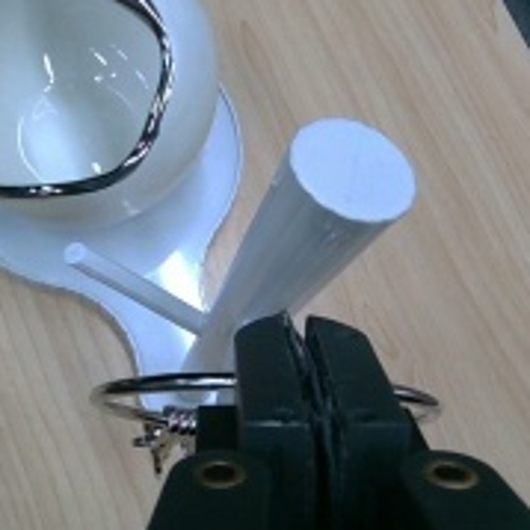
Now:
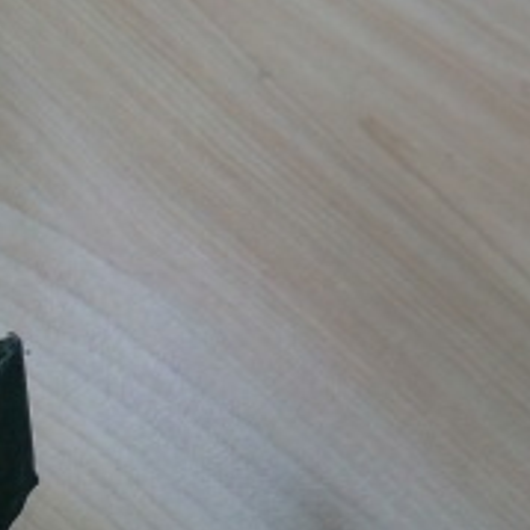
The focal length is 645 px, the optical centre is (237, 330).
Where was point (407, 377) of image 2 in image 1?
out of view
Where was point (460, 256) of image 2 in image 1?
out of view
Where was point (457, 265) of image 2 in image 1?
out of view
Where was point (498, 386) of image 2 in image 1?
out of view
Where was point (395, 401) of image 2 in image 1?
out of view
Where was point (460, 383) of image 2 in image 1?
out of view
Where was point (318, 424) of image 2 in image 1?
out of view
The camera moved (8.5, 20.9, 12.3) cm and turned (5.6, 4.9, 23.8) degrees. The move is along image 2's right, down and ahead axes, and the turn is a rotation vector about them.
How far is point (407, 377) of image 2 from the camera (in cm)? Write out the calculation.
Same point in image 1: out of view, so can't triangulate
Depth ≈ 17.5 cm
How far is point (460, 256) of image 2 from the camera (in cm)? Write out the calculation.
Same point in image 1: out of view, so can't triangulate
Depth ≈ 19.2 cm
